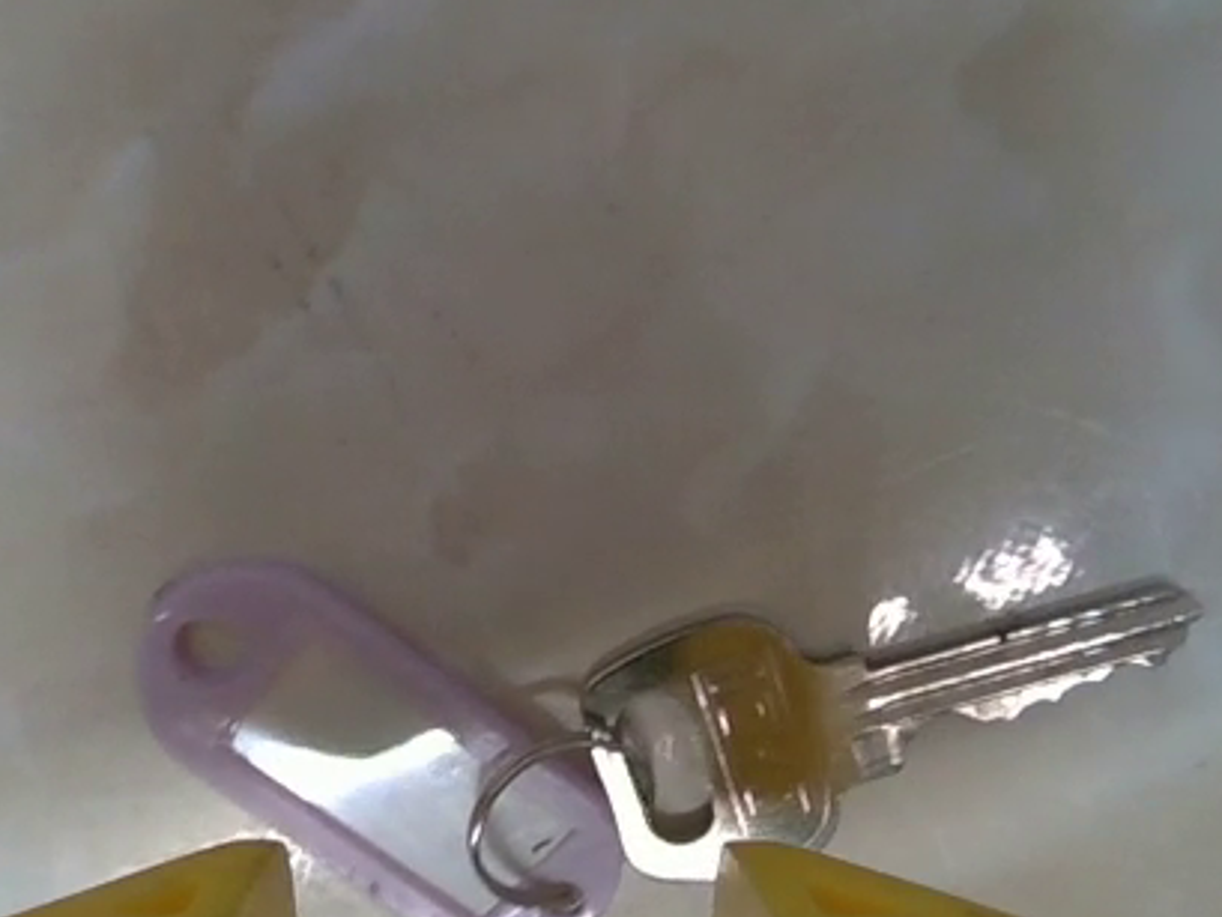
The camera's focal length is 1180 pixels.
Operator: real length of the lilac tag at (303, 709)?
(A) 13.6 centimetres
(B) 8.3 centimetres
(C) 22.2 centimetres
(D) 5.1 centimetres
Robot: (D) 5.1 centimetres
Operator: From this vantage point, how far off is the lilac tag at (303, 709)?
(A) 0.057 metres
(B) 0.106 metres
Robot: (B) 0.106 metres
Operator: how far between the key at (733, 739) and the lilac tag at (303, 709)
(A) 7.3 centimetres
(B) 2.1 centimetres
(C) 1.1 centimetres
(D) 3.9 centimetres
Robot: (D) 3.9 centimetres
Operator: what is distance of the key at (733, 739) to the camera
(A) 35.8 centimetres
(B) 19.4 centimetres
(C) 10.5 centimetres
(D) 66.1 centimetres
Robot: (C) 10.5 centimetres
